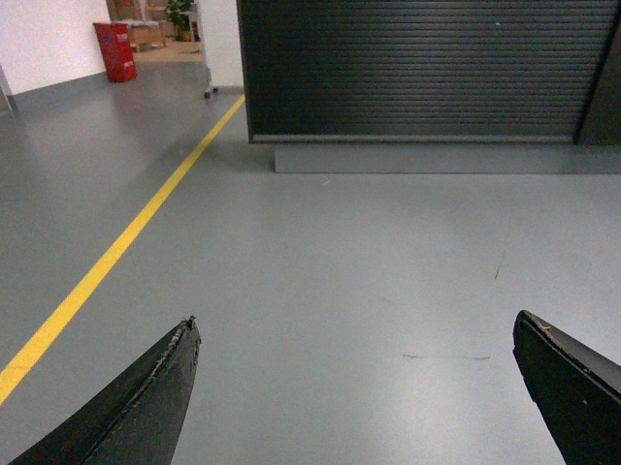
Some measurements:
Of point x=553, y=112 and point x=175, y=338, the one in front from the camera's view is point x=175, y=338.
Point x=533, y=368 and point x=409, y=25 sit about 5 ft from each other.
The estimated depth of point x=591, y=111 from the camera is 5 ft.
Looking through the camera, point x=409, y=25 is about 4 ft away.
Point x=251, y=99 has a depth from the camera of 5 ft.
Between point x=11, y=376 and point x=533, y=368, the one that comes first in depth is point x=533, y=368.
